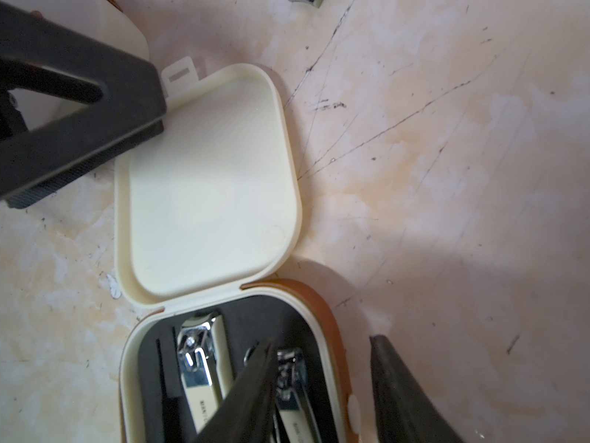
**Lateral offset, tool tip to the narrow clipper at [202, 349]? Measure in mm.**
Probably 55 mm left.

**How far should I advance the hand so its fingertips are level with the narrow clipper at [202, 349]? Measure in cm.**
Around 1.5 cm forward.

